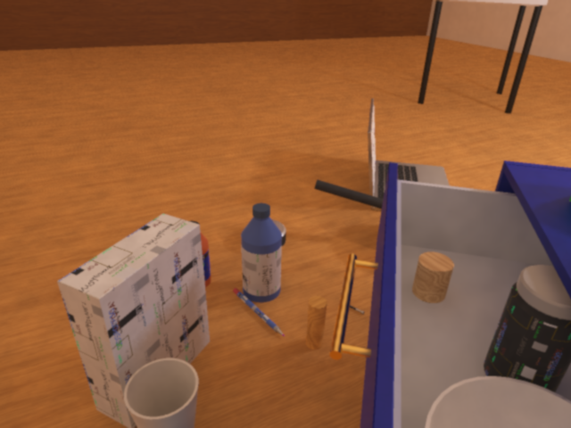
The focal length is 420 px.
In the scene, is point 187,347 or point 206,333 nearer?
point 187,347

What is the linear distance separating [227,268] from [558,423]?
23.47 inches

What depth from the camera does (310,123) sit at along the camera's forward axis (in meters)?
1.660

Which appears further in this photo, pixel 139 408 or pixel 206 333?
pixel 206 333

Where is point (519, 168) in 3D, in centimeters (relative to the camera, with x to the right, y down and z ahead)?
(30.7, -5.9, 54.8)

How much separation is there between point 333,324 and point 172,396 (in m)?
0.284

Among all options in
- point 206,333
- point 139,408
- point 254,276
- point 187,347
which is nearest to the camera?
point 139,408

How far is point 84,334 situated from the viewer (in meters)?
0.482

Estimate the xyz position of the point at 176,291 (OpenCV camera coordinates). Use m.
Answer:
(-0.142, 0.100, 0.552)

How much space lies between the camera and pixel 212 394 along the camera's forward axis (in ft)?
1.927

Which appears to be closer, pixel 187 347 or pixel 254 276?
pixel 187 347

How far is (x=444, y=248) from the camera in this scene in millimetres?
626

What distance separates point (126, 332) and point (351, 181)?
2.765 ft

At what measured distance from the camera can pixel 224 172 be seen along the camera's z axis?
1.234 meters

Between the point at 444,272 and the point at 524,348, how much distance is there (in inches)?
5.46

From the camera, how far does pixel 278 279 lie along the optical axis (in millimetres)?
751

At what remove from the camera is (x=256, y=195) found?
1112 millimetres

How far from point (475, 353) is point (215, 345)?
1.257ft

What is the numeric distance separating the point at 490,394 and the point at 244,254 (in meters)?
0.435

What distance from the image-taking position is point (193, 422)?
0.512m

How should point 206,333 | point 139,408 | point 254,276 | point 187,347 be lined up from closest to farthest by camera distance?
point 139,408, point 187,347, point 206,333, point 254,276

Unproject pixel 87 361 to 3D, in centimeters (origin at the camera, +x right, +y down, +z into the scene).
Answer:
(-23.7, 17.7, 50.9)

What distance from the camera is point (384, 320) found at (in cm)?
31.9
